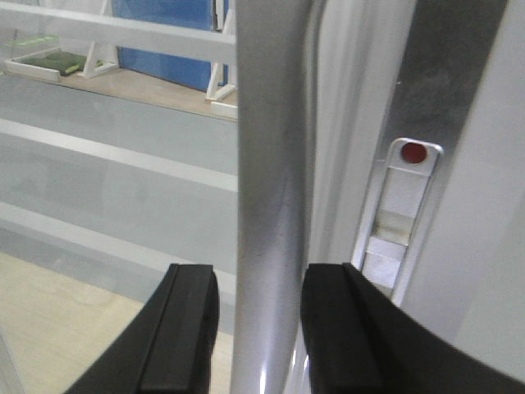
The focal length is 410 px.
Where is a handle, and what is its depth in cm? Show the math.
Position in the image: (267, 164)
Opposite edges: (239, 196), (310, 197)
Apparent span = √((310 - 239)² + (197 - 196)²) = 71 px
Physical span ≈ 2.4 cm
Distance from the camera = focal length · physical span / apparent span = 410 · 2.4 / 71 = 13.9 cm
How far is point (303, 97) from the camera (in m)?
0.13
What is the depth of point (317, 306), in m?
0.09
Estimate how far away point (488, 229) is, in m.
0.24
